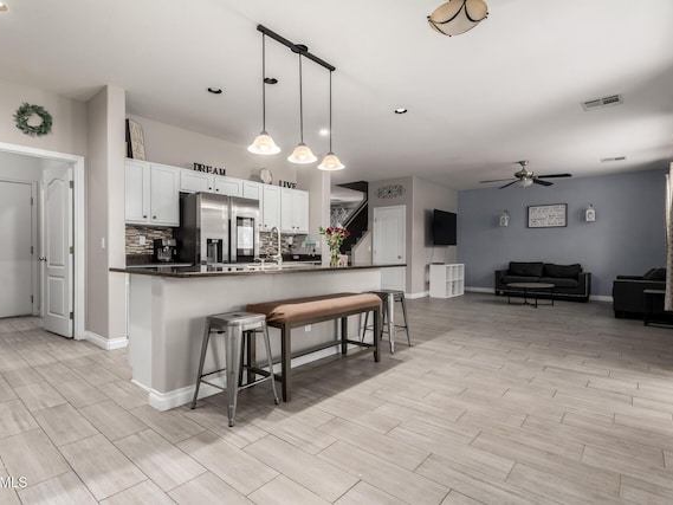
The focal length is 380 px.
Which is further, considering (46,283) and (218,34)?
(46,283)

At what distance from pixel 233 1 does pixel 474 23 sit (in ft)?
5.41

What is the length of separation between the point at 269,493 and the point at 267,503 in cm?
6

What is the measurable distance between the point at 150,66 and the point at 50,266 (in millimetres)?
3007

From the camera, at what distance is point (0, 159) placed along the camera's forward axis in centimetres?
559

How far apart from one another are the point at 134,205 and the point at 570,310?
24.7 feet

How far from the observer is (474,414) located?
102 inches

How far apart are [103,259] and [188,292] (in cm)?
206

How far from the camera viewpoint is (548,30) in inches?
119

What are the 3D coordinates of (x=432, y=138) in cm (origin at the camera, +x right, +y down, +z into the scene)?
(145, -173, 581)

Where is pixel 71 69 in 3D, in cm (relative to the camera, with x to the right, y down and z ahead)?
(-254, -176, 351)

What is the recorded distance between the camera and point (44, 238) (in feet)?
16.9

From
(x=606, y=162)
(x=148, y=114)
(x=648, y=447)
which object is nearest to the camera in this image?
(x=648, y=447)

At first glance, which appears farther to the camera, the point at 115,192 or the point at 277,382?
the point at 115,192

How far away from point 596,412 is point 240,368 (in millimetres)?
2551

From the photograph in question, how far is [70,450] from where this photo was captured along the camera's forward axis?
199cm

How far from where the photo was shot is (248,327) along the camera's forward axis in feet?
8.38

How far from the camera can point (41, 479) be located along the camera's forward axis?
1.74 meters

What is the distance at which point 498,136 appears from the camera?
5.71m

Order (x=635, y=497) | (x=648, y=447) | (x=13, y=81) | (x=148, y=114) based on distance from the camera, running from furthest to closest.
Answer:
(x=148, y=114) → (x=13, y=81) → (x=648, y=447) → (x=635, y=497)

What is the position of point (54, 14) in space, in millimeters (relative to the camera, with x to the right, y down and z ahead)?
(-2087, -1760, 2708)

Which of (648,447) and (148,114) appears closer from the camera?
(648,447)

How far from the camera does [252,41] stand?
10.2 feet
